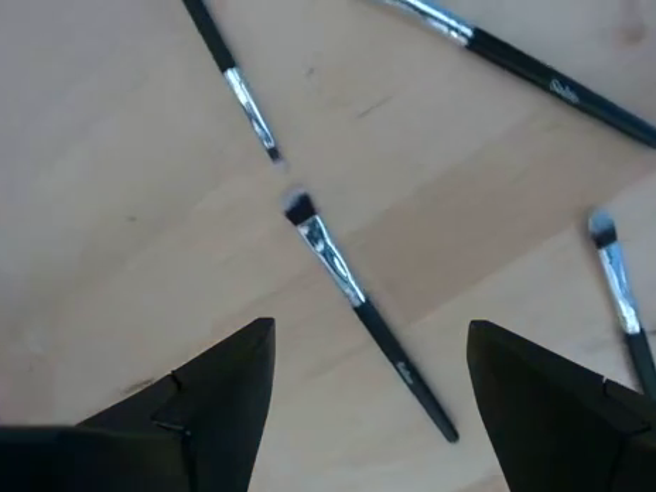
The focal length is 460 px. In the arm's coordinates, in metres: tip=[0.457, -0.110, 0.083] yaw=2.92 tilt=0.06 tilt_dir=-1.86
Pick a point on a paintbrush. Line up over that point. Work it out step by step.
Paintbrush: pixel (303, 217)
Going straight down, the gripper lands at: (352, 247)
Error right in the picture: about -0.021 m
Error up in the picture: about 0.014 m
Picture right, in the arm's axes = (cos(yaw), sin(yaw)) = (cos(2.92), sin(2.92)) = (-0.976, 0.220)
Picture up, in the arm's axes = (-sin(yaw), cos(yaw)) = (-0.220, -0.976)
Move = error right * picture right + error up * picture up = -0.021 * (-0.976, 0.220) + 0.014 * (-0.220, -0.976) = (0.017, -0.018) m
Target = tip + move = (0.457, -0.110) + (0.017, -0.018) = (0.474, -0.128) m
Length of the move = sqrt(0.017^2 + (-0.018)^2) = 0.025 m
Lined up already (within 0.02 m)? 0.025 >= 0.02, so no
